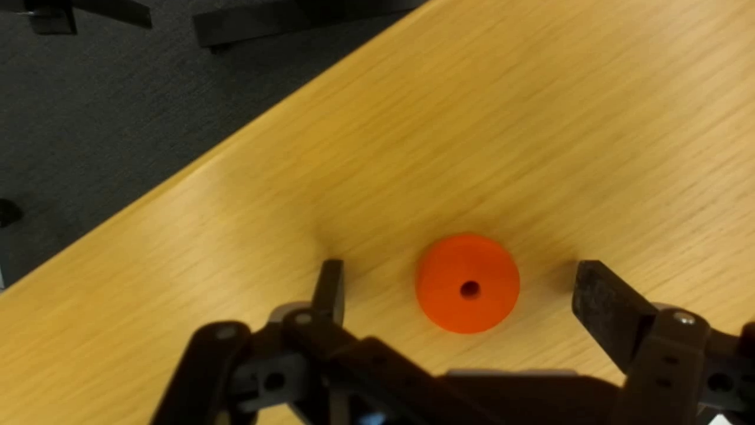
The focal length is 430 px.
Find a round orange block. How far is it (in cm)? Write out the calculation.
Pixel: (468, 273)
Edges: (416, 283), (519, 283)
Span in pixels = 519 - 416 = 103 px
Real span: about 3.7 cm
Depth = focal length * real span / span in pixels = 430 * 3.7 / 103 = 15.4 cm
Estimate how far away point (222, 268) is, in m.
0.16
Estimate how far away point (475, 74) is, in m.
0.14
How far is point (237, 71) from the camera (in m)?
1.14
